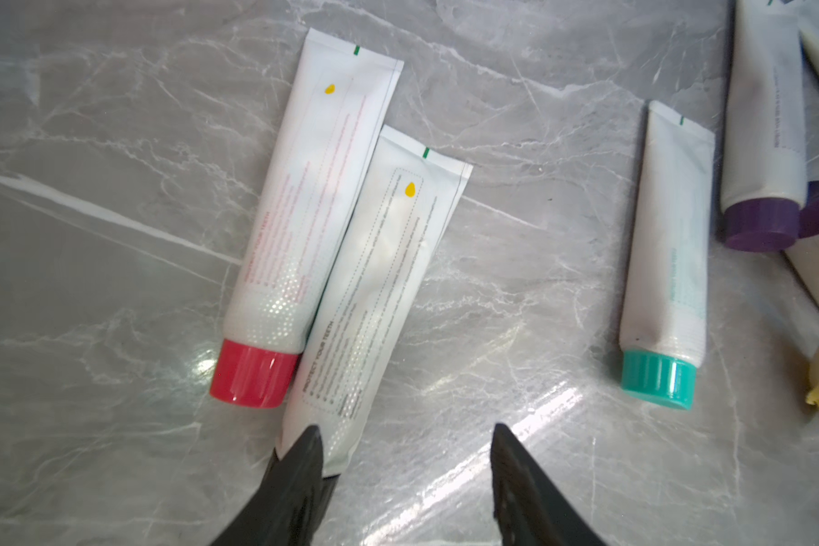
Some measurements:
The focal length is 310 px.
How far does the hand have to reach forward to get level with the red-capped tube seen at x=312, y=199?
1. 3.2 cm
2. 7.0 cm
2.
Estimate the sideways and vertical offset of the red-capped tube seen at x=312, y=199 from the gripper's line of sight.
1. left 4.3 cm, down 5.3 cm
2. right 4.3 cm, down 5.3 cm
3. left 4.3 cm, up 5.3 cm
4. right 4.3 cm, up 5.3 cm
3.
